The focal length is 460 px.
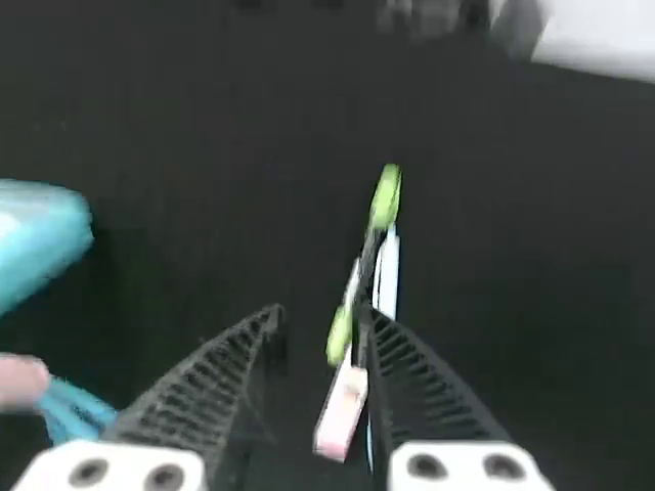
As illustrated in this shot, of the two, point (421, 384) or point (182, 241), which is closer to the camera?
point (421, 384)

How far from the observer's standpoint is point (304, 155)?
32.8cm

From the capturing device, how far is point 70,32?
14.28 inches

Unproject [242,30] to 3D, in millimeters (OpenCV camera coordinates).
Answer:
(-64, -170, 373)

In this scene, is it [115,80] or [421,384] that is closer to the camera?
[421,384]

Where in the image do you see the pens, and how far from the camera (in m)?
(360, 286), 0.286 m

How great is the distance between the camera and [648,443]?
0.851 ft

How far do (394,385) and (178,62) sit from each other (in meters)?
0.332

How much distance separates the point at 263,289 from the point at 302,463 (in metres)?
0.100

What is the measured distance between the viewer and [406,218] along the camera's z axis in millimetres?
312

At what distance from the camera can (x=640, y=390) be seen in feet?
0.892

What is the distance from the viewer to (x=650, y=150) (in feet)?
1.134

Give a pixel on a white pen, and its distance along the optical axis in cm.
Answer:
(386, 268), 29.2 cm

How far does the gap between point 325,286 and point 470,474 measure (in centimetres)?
21.7

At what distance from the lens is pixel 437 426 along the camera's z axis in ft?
0.281

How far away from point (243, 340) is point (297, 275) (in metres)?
0.180

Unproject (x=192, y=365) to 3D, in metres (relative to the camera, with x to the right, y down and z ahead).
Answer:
(-0.028, 0.027, 0.101)

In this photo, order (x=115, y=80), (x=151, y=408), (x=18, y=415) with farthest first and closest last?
1. (x=115, y=80)
2. (x=18, y=415)
3. (x=151, y=408)

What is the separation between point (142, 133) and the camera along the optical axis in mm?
328
